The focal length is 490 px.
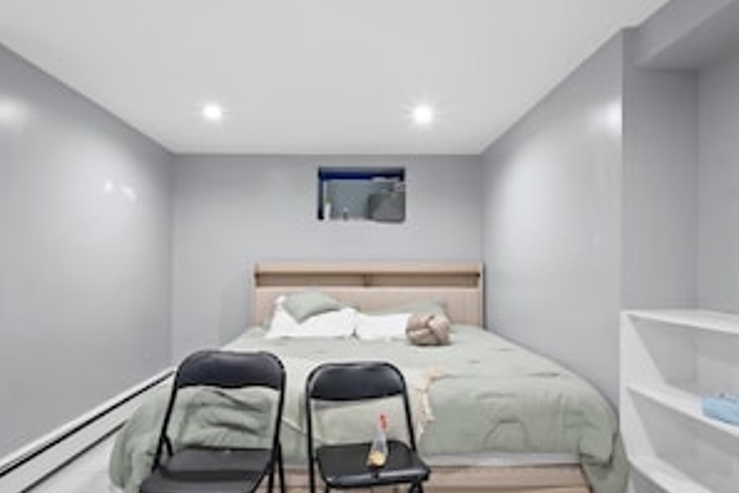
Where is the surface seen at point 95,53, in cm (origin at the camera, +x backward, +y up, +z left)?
(-260, 99, 144)

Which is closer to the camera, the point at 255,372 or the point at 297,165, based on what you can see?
the point at 255,372

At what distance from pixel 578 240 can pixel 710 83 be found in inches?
36.1

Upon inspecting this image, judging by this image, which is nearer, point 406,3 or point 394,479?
point 394,479

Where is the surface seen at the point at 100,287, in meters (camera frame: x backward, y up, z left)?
(-3.36, -0.31, 1.87)

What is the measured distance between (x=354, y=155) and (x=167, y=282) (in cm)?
210

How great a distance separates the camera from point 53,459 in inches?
107

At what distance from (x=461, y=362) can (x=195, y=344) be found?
9.25 feet

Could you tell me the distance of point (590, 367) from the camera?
2526 millimetres

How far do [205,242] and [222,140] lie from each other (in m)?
1.01

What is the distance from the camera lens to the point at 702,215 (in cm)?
230

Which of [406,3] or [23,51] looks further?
[23,51]

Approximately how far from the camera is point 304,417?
206cm

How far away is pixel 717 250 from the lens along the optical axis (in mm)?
2202

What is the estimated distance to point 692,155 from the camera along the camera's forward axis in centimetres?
234

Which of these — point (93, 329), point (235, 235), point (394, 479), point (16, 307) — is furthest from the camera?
point (235, 235)

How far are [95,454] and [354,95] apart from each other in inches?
111

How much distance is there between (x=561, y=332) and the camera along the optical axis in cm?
288

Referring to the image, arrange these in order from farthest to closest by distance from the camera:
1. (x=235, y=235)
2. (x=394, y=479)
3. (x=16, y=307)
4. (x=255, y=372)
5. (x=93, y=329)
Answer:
(x=235, y=235) > (x=93, y=329) > (x=16, y=307) > (x=255, y=372) > (x=394, y=479)

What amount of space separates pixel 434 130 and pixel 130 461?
304cm

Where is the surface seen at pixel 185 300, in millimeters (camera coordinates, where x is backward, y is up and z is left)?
(-4574, -533, 1746)

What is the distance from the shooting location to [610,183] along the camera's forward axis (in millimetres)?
2408

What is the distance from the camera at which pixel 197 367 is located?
210 cm
